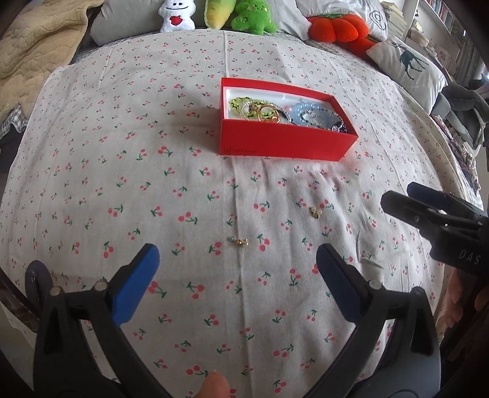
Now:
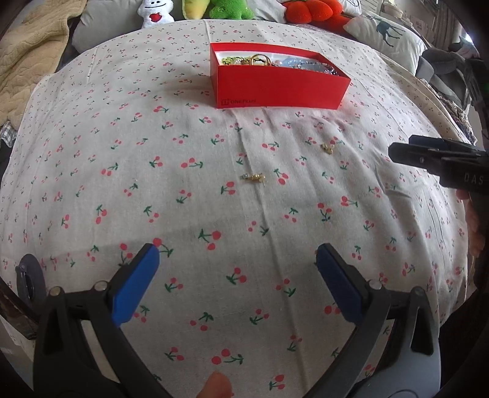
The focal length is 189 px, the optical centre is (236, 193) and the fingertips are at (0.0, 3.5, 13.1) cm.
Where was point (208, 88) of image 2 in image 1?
[214, 126]
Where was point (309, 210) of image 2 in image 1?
[280, 274]
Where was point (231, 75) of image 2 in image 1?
[235, 129]
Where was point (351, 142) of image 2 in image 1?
[342, 204]
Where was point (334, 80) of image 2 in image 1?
[340, 138]
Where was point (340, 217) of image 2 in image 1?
[306, 283]
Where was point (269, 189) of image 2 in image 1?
[249, 254]
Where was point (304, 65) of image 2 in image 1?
[314, 112]
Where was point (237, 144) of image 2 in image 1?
[231, 203]
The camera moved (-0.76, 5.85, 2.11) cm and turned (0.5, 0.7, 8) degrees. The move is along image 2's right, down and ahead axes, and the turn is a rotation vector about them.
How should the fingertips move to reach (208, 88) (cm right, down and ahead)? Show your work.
In image 1: (214, 126)
Lens distortion: too large to triangulate
Depth ≈ 22.6 cm
Right of the camera ≈ -3.8 cm
Down from the camera ≈ -14.2 cm
Offset = (right, down, depth) - fingertips = (-3.8, -14.2, 22.6) - (0.0, 3.5, 13.1) = (-3.8, -17.7, 9.5) cm
Between the fingers? no
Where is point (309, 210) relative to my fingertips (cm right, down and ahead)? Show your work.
In image 1: (280, 274)
Lens distortion: too large to triangulate
Depth ≈ 14.1 cm
Right of the camera ≈ 5.8 cm
Down from the camera ≈ 1.4 cm
Offset = (right, down, depth) - fingertips = (5.8, 1.4, 14.1) - (0.0, 3.5, 13.1) = (5.8, -2.1, 1.0) cm
Between the fingers? no
